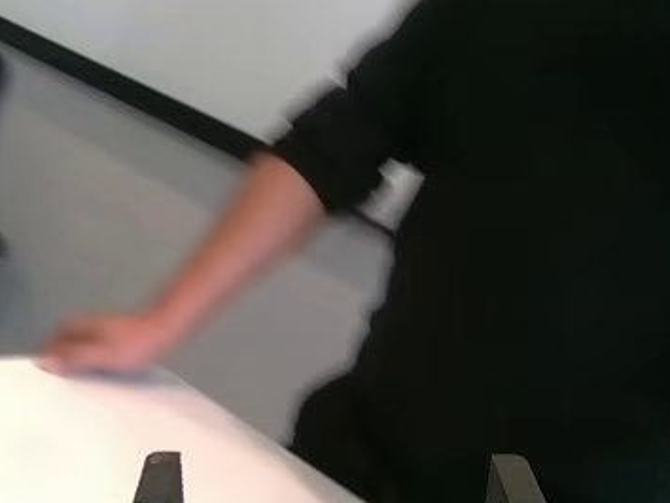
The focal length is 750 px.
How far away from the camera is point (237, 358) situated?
1.502 m

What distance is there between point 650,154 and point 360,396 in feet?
1.184

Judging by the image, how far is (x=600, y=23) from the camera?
588mm

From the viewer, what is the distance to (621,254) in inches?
22.98

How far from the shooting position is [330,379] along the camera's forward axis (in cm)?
86.9

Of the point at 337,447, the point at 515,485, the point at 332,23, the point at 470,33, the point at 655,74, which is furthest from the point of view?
the point at 332,23

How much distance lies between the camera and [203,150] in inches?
61.85

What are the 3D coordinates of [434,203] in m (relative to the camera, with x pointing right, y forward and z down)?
(0.090, 0.694, -0.044)

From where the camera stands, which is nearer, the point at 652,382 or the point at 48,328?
the point at 652,382

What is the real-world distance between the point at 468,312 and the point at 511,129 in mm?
159

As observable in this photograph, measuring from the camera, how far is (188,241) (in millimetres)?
1569

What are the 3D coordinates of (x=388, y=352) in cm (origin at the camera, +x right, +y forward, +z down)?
(5.1, 72.9, 9.9)

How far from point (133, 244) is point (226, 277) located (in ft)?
3.209

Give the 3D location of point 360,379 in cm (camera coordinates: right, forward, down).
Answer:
(2.5, 77.0, 13.2)

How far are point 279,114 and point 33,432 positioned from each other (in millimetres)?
1079

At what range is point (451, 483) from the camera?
0.678 metres

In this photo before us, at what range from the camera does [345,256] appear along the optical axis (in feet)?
4.669

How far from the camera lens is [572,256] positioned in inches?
23.58

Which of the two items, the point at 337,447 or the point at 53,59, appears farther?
the point at 53,59

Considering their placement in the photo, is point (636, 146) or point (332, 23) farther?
point (332, 23)

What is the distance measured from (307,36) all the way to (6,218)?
2.891ft

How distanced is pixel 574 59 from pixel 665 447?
32.2 centimetres

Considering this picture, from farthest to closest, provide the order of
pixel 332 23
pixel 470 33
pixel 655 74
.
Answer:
pixel 332 23, pixel 470 33, pixel 655 74
